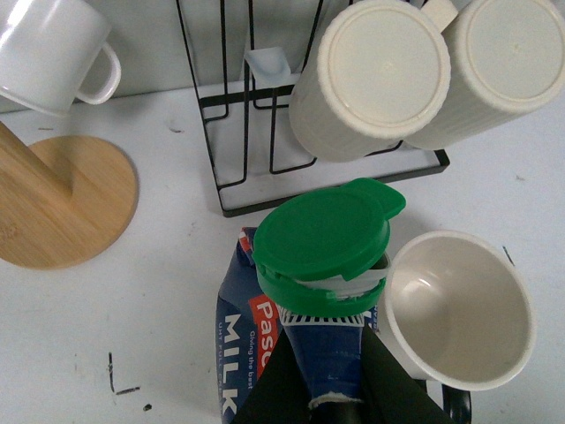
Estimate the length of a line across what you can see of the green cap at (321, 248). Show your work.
True size ≈ 3.0 cm
Endpoints: (304, 313), (338, 187)
Size in pixels = sqrt((338 - 304)^2 + (313 - 187)^2) = 131 px
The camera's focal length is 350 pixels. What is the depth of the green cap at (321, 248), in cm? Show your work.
Distance = focal length * true size / size in pixels = 350 * 3.0 / 131 = 8.0 cm
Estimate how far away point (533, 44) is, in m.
0.20
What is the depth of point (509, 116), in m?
0.20
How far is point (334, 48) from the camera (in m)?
0.18
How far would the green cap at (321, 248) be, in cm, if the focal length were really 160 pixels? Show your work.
Distance = focal length * true size / size in pixels = 160 * 3.0 / 131 = 3.7 cm
